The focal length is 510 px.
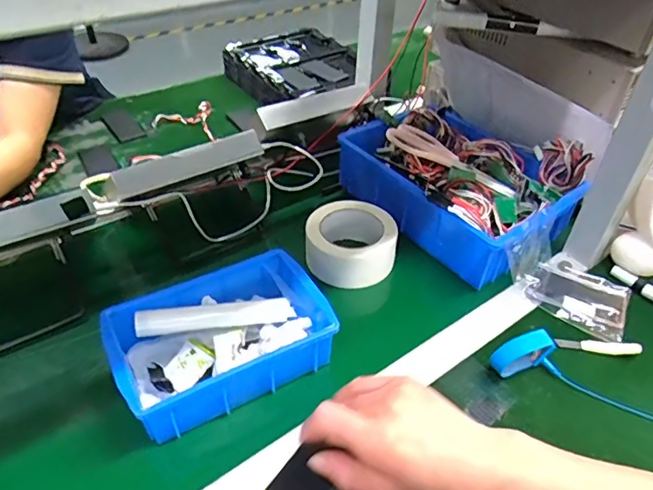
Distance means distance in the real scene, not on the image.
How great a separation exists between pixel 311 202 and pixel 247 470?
1.370ft

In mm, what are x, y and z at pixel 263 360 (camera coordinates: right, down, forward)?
(-59, 109, 487)

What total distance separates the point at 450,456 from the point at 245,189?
475 mm

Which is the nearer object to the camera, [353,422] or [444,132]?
[353,422]

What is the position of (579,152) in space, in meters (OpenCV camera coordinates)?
(0.315, -0.115, 0.624)

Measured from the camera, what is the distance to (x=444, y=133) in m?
0.739

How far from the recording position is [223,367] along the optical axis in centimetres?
50.4

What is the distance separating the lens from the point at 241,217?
2.572 feet

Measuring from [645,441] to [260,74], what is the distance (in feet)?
2.635

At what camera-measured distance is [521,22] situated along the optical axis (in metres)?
0.680

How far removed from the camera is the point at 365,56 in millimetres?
841

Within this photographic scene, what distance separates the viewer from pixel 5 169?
71.6 centimetres

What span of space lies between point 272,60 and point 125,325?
0.648 m

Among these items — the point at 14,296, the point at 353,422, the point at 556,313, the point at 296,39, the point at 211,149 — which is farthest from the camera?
the point at 296,39

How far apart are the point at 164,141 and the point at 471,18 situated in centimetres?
51.1

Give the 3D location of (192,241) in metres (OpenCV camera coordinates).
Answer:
(-0.173, -0.004, 0.675)

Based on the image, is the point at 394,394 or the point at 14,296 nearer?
the point at 394,394

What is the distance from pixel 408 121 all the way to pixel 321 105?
0.435 ft

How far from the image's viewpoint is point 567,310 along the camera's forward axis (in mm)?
583

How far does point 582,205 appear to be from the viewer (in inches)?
27.66

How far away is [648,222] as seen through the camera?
61.1cm

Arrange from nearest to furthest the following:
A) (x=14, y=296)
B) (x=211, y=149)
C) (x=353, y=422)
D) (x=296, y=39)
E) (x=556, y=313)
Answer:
(x=353, y=422) → (x=556, y=313) → (x=211, y=149) → (x=14, y=296) → (x=296, y=39)

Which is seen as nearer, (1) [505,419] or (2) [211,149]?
(1) [505,419]
